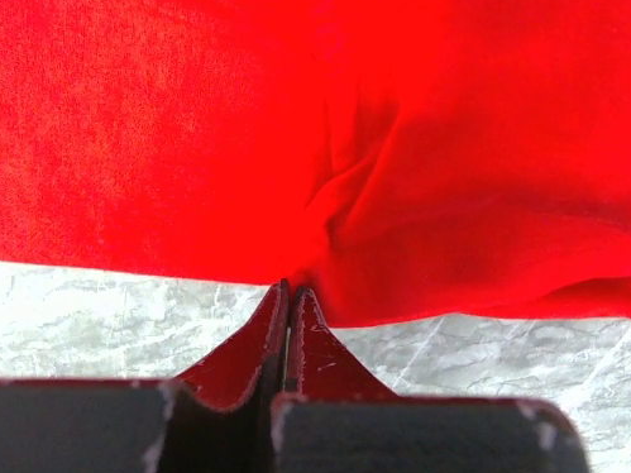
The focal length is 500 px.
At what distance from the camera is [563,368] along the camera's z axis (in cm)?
20.4

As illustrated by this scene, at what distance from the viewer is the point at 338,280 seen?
0.502 feet

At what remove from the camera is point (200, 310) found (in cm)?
17.6

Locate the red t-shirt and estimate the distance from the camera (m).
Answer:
(292, 98), 0.138 m

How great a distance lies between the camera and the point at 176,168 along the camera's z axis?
14.4 centimetres

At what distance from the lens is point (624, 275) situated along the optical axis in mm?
162

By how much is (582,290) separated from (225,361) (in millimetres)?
135

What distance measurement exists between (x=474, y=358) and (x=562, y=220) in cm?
7.1

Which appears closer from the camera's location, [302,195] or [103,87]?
[103,87]

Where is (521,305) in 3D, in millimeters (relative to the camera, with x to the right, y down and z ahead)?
(72, 24, 171)

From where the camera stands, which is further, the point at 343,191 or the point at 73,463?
the point at 343,191

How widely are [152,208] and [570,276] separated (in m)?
0.135

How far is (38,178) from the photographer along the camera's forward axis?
0.143 m

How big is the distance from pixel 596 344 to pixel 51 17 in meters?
0.218

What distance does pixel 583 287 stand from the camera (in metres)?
0.169

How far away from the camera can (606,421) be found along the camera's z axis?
0.224m

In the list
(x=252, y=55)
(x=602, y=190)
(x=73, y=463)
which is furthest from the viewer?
(x=602, y=190)

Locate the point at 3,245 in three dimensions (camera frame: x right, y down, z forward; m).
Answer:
(-0.097, 0.003, 0.151)
